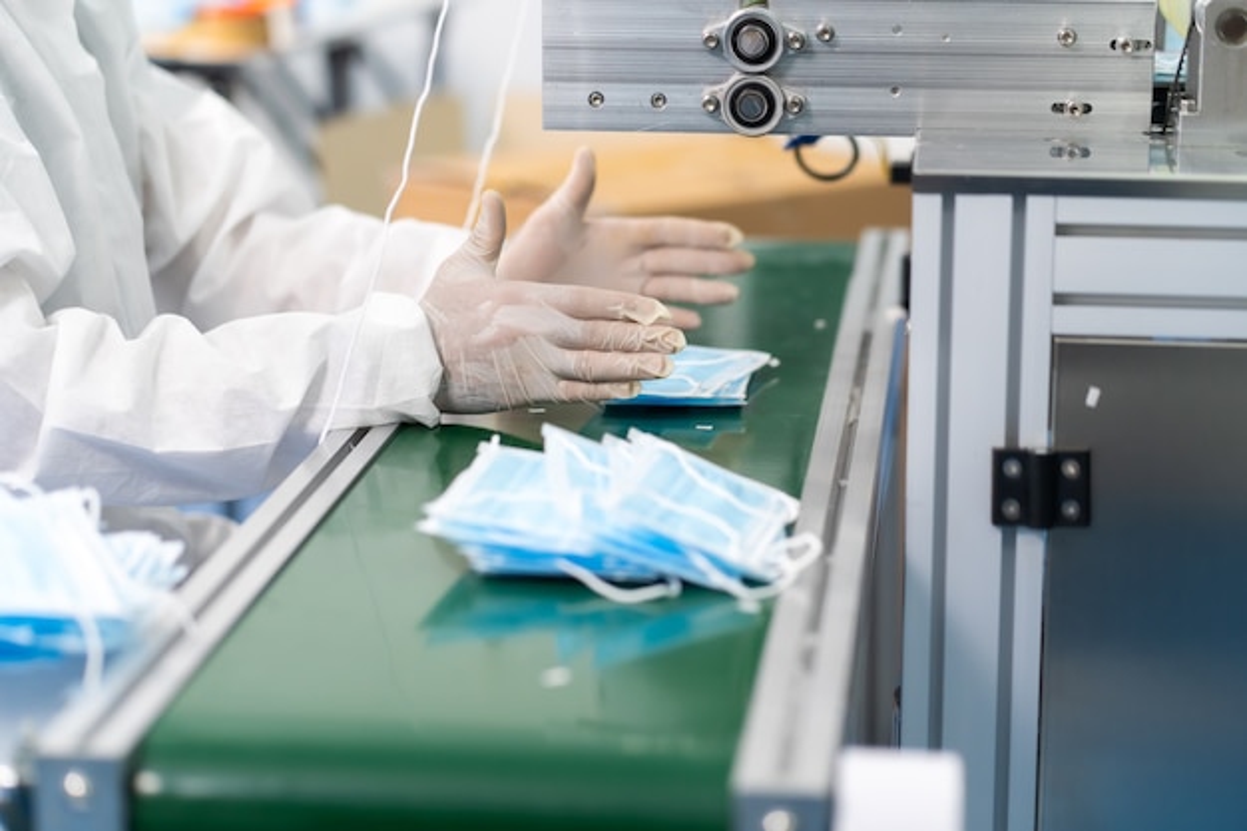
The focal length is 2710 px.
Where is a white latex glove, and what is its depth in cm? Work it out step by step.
Pixel: (536, 333)
Edge pixels: (421, 305), (670, 363)
Size in pixels = √((670 - 421)² + (363 - 305)²) = 256 px
True size ≈ 17.6 cm
Distance from the camera = focal length · true size / size in pixels = 2710 · 17.6 / 256 = 186.3 cm
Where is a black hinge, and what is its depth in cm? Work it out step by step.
Pixel: (1040, 489)
Edge pixels: (993, 487), (1090, 489)
Size in pixels = √((1090 - 993)² + (489 - 487)²) = 97 px
True size ≈ 6.3 cm
Distance from the camera = focal length · true size / size in pixels = 2710 · 6.3 / 97 = 176.0 cm
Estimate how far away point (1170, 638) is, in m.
1.747
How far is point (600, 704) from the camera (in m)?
1.452
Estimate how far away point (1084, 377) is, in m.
1.727
